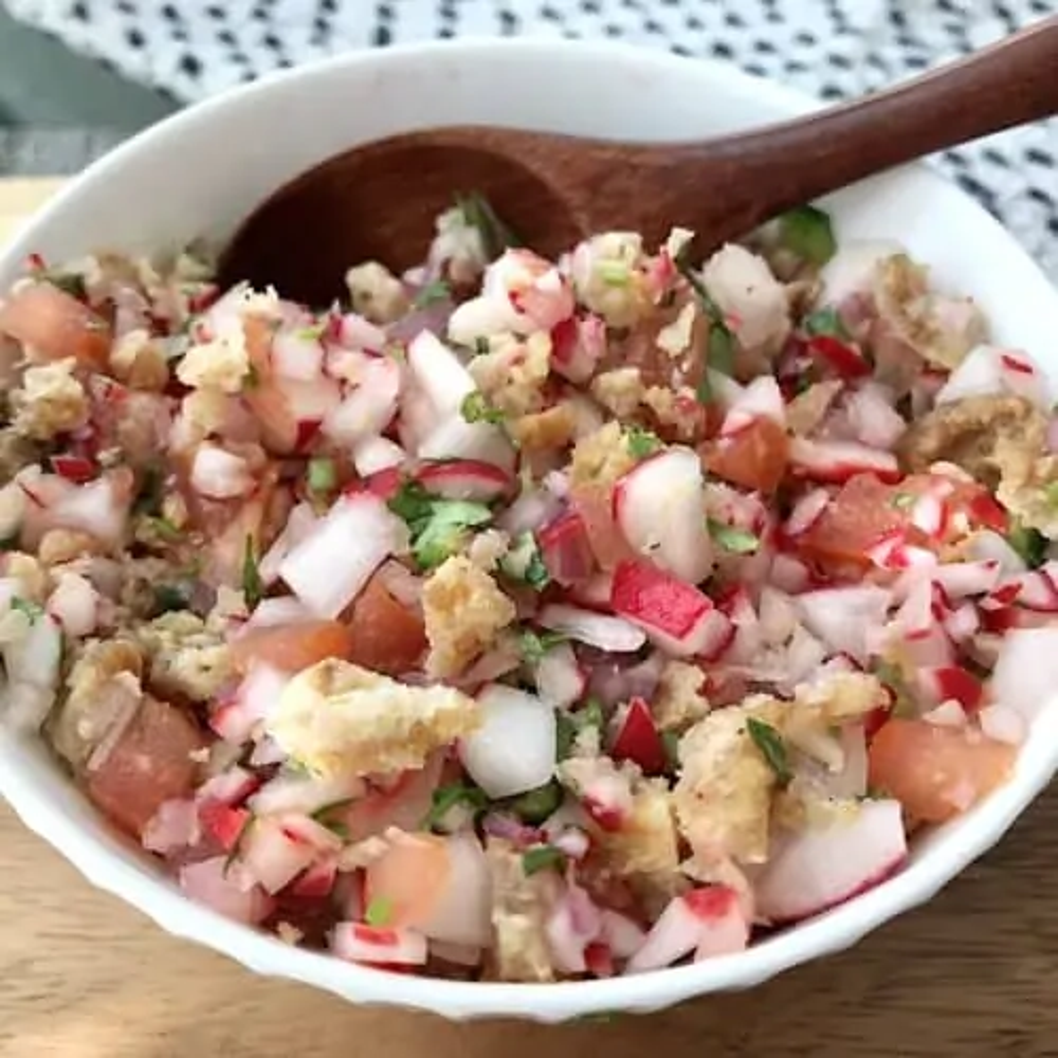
### Estimate the diced tomato at (936, 767)'s real width, not how big it looks in the image.
a) 1.3 cm
b) 2.3 cm
a

### Longest visible extent of the diced tomato at (936, 767)?
a) 1.8 cm
b) 3.3 cm
a

### Please tell me how long the chopped radish at (832, 862) is.
a) 1.0 cm
b) 2.1 cm
c) 4.6 cm
d) 9.8 cm
b

### How far into the scene is the chopped radish at (832, 862), counting from the camera?
a) 42.3 cm
b) 60.2 cm
c) 122.1 cm
d) 85.8 cm
a

